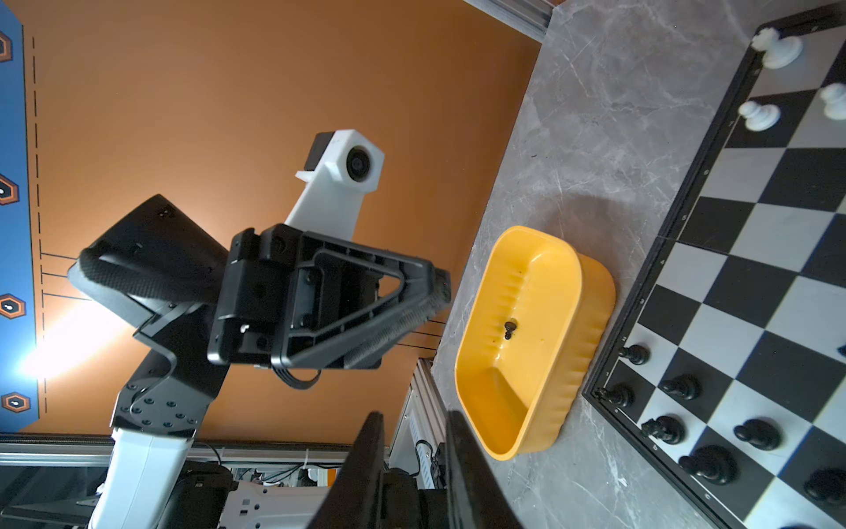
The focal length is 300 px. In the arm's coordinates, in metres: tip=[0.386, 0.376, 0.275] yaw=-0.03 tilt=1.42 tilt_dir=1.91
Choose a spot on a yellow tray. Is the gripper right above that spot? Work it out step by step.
Yellow tray: at (547, 289)
Spot straight below the gripper: (822, 467)
Error right in the picture ≈ -0.133 m
Error up in the picture ≈ 0.200 m
Picture right, in the arm's axes = (cos(yaw), sin(yaw)) = (cos(-0.03), sin(-0.03)) = (1.000, -0.030)
Picture up, in the arm's axes = (-sin(yaw), cos(yaw)) = (0.030, 1.000)
Move = error right × picture right + error up × picture up = -0.133 × (1.000, -0.030) + 0.200 × (0.030, 1.000) = (-0.127, 0.204) m
New position = tip + move = (0.386, 0.376) + (-0.127, 0.204) = (0.259, 0.580) m
Length of the move = √((-0.127)² + 0.204²) = 0.240 m
Lined up (within 0.02 m)? 0.240 ≥ 0.02, so no
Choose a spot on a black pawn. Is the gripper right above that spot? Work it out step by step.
Black pawn: at (756, 432)
Spot straight below the gripper: (822, 467)
Error right in the picture ≈ -0.008 m
Error up in the picture ≈ 0.016 m
Picture right, in the arm's axes = (cos(yaw), sin(yaw)) = (cos(-0.03), sin(-0.03)) = (1.000, -0.030)
Picture up, in the arm's axes = (-sin(yaw), cos(yaw)) = (0.030, 1.000)
Move = error right × picture right + error up × picture up = -0.008 × (1.000, -0.030) + 0.016 × (0.030, 1.000) = (-0.008, 0.016) m
New position = tip + move = (0.386, 0.376) + (-0.008, 0.016) = (0.378, 0.392) m
Length of the move = √((-0.008)² + 0.016²) = 0.018 m
Lined up (within 0.02 m)? 0.018 < 0.02, so yes
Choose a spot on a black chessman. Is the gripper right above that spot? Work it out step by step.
Black chessman: at (665, 428)
Spot straight below the gripper: (822, 467)
Error right in the picture ≈ -0.055 m
Error up in the picture ≈ 0.026 m
Picture right, in the arm's axes = (cos(yaw), sin(yaw)) = (cos(-0.03), sin(-0.03)) = (1.000, -0.030)
Picture up, in the arm's axes = (-sin(yaw), cos(yaw)) = (0.030, 1.000)
Move = error right × picture right + error up × picture up = -0.055 × (1.000, -0.030) + 0.026 × (0.030, 1.000) = (-0.054, 0.028) m
New position = tip + move = (0.386, 0.376) + (-0.054, 0.028) = (0.332, 0.404) m
Length of the move = √((-0.054)² + 0.028²) = 0.061 m
Lined up (within 0.02 m)? 0.061 ≥ 0.02, so no
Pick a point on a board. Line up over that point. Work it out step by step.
Board: at (736, 305)
Spot straight below the gripper: (822, 467)
Error right in the picture ≈ 0.021 m (as if seen from straight overhead; perspective puts the point's pixel left of the landing spot)
Error up in the picture ≈ 0.084 m
Picture right, in the arm's axes = (cos(yaw), sin(yaw)) = (cos(-0.03), sin(-0.03)) = (1.000, -0.030)
Picture up, in the arm's axes = (-sin(yaw), cos(yaw)) = (0.030, 1.000)
Move = error right × picture right + error up × picture up = 0.021 × (1.000, -0.030) + 0.084 × (0.030, 1.000) = (0.024, 0.083) m
New position = tip + move = (0.386, 0.376) + (0.024, 0.083) = (0.410, 0.459) m
Length of the move = √(0.024² + 0.083²) = 0.086 m
Lined up before moving (within 0.02 m)? 0.086 ≥ 0.02, so no
